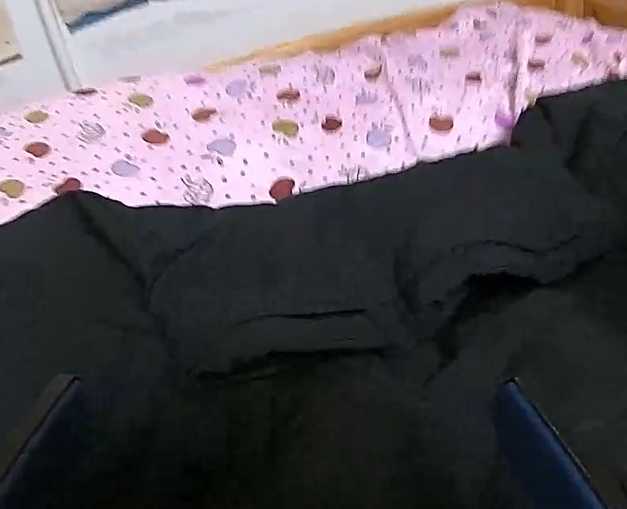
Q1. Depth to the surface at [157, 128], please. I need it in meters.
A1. 0.349 m from the camera.

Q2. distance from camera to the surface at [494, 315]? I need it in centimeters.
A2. About 19.8 cm from the camera.

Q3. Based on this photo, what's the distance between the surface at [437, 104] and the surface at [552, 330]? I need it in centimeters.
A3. About 22.6 cm, straight-line.

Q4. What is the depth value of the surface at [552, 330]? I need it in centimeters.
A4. 18.9 cm.

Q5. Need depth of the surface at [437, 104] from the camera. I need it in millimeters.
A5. The surface at [437, 104] sits about 361 mm away.

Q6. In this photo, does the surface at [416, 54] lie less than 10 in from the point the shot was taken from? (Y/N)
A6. N

